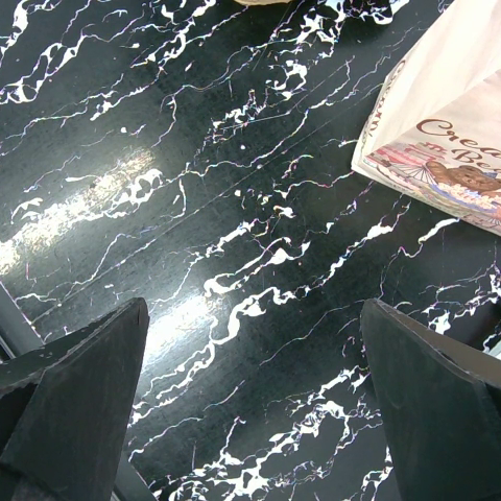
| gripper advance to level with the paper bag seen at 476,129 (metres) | 0.13 |
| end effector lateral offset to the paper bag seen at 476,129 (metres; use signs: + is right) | 0.13 |
